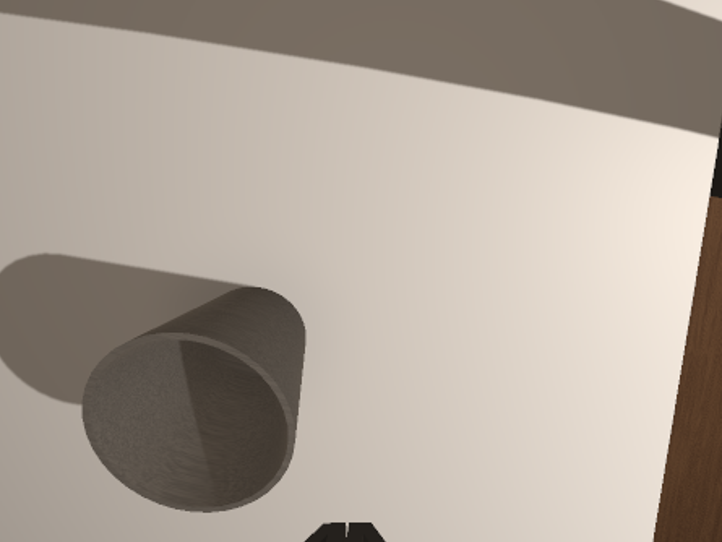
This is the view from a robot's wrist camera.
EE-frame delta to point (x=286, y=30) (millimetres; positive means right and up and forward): [-44, +134, +183]
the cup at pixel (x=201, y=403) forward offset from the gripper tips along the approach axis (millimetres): 152
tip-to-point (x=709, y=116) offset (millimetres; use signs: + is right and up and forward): [+177, +93, +184]
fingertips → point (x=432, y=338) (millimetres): 197
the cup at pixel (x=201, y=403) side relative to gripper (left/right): left
